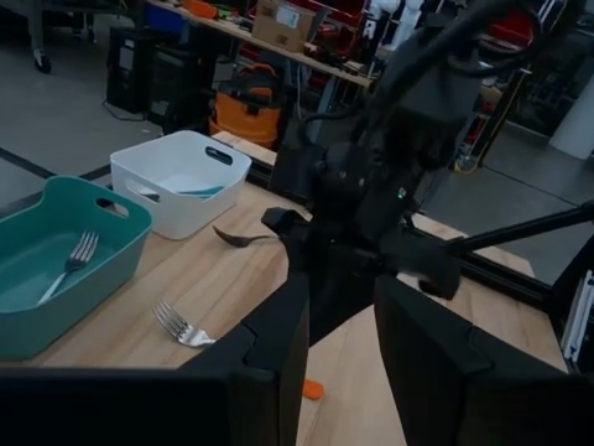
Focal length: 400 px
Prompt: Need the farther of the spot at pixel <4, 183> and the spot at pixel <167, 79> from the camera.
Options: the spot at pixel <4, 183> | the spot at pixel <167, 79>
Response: the spot at pixel <167, 79>

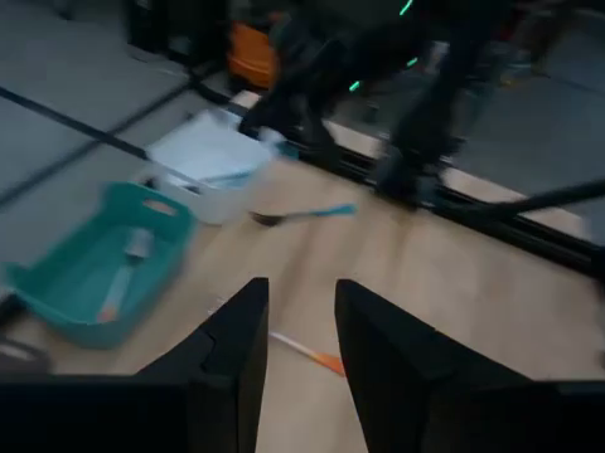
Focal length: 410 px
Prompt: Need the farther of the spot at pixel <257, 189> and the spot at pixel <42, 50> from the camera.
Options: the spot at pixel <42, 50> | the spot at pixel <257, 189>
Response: the spot at pixel <42, 50>

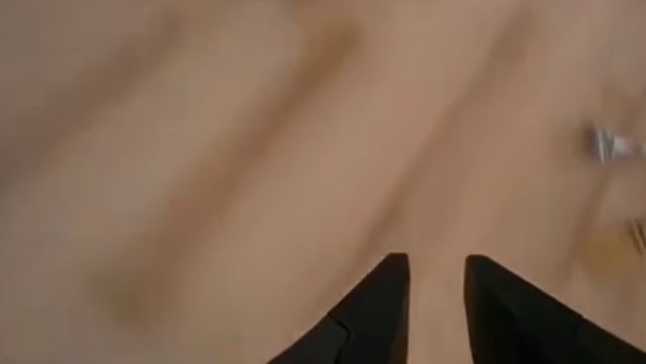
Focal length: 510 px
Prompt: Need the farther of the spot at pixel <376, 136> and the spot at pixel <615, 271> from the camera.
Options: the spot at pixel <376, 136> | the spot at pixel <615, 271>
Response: the spot at pixel <615, 271>

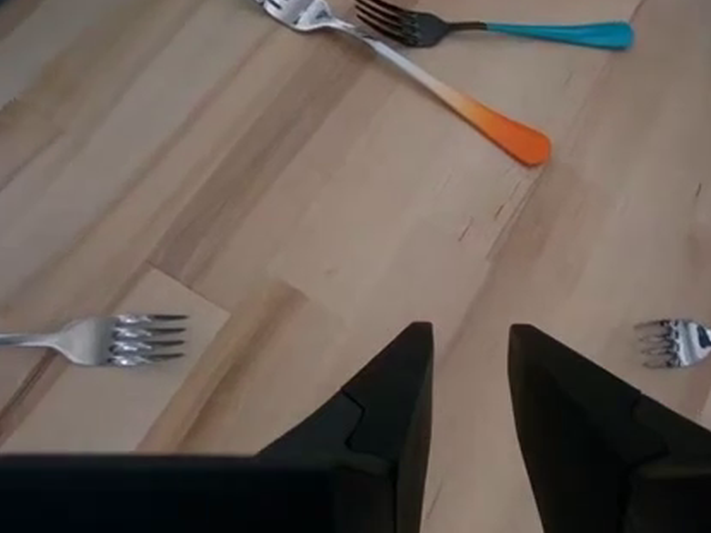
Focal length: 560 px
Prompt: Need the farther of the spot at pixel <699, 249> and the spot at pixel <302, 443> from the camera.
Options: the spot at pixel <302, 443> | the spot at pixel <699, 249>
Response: the spot at pixel <699, 249>

